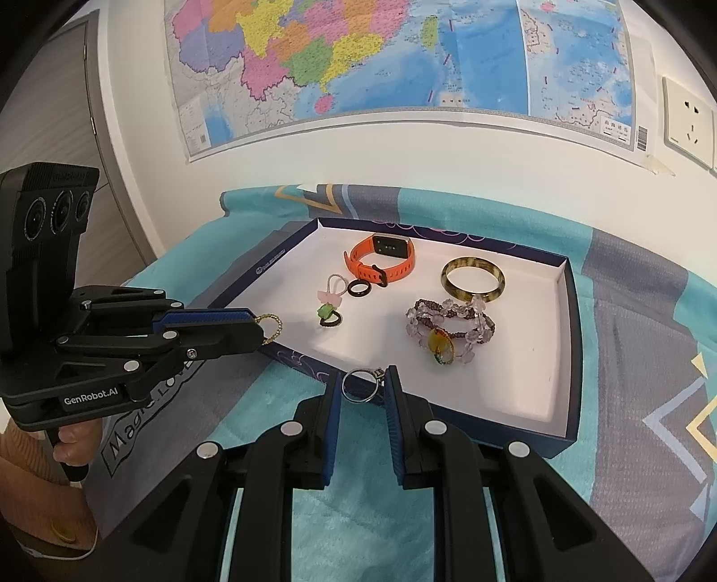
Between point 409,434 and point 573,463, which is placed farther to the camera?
point 573,463

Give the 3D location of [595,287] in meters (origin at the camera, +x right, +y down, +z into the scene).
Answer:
(0.240, -0.022, 0.205)

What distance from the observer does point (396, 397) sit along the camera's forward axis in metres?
0.097

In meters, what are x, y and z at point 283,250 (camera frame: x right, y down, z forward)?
(-0.088, -0.066, 0.299)

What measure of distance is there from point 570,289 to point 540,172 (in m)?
0.150

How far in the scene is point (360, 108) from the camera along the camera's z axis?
29.8 centimetres

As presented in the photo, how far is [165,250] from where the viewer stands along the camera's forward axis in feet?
3.738

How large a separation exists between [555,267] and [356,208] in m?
0.278

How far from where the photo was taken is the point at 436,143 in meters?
0.284

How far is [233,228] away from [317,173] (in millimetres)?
183

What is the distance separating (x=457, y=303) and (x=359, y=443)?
0.142 metres

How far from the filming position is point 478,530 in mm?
41

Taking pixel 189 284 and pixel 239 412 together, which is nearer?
pixel 239 412

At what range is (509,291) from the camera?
22.7 centimetres

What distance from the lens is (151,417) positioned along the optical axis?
17.5 centimetres

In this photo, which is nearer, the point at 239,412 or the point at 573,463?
the point at 573,463

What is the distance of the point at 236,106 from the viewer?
1.256 feet
